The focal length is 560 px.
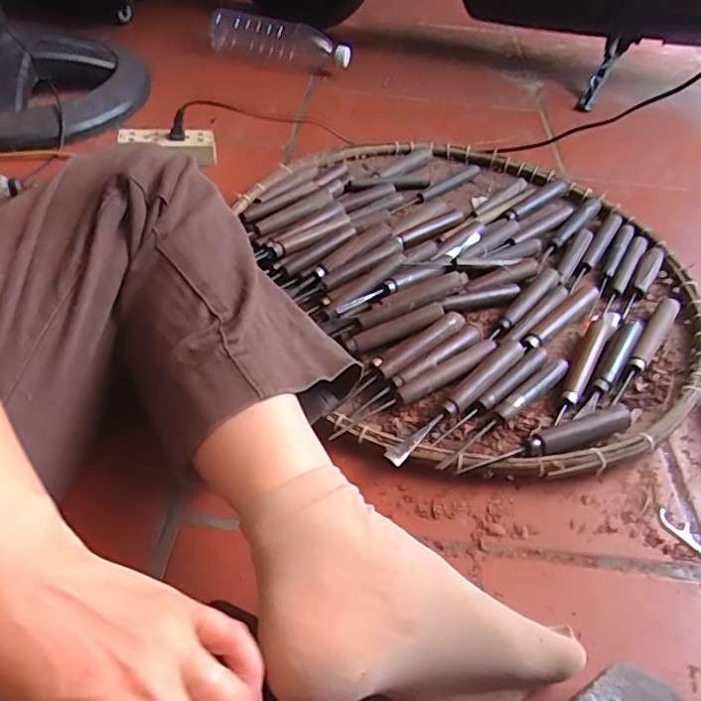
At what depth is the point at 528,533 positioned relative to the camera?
1.455ft

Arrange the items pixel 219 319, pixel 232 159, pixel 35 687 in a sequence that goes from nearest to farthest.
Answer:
pixel 35 687, pixel 219 319, pixel 232 159

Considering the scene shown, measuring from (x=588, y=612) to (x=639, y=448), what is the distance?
149 millimetres

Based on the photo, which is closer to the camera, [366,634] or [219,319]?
[366,634]

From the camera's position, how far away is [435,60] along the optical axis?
3.806 feet

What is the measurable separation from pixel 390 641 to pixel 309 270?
1.348ft

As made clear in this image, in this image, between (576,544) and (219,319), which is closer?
(219,319)

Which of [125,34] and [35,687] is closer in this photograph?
[35,687]

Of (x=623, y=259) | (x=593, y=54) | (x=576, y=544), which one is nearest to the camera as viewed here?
(x=576, y=544)

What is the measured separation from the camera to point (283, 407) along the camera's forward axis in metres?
0.37

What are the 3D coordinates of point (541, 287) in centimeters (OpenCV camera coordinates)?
(21.1, -7.0, 62.3)

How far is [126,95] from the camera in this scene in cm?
89.0

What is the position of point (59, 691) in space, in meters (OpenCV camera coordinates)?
(-0.107, 0.125, 0.206)

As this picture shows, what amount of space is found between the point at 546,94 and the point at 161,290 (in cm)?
91.3

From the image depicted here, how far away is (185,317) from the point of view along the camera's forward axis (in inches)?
15.36

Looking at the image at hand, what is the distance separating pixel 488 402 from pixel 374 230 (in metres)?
0.25

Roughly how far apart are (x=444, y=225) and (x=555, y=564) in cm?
41.3

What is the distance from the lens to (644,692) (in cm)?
33.0

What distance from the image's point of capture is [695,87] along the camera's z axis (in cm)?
109.1

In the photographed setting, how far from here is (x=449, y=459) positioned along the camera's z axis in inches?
17.81

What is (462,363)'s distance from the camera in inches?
20.92

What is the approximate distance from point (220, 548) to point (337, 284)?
283 mm

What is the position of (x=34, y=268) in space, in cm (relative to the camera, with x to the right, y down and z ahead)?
(-21.5, -5.6, 38.4)
